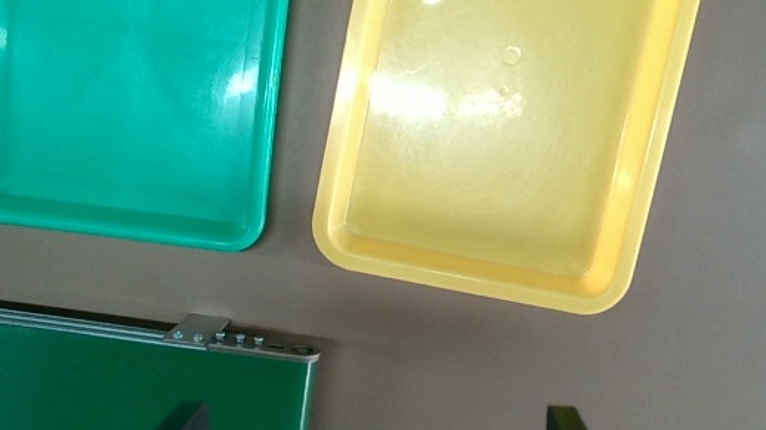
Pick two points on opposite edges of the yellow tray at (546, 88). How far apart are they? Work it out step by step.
True span ≈ 26.2 cm
Edges: (345, 48), (671, 113)
Span in the image = sqrt((671 - 345)^2 + (113 - 48)^2) = 332 px
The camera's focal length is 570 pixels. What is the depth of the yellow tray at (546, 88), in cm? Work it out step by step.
Distance = focal length * true span / span in the image = 570 * 26.2 / 332 = 45.0 cm
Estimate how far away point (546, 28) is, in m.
0.471
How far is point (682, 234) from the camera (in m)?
0.495
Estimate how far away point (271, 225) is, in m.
0.483
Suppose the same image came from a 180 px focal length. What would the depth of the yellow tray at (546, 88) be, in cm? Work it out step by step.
Distance = focal length * true span / span in the image = 180 * 26.2 / 332 = 14.2 cm
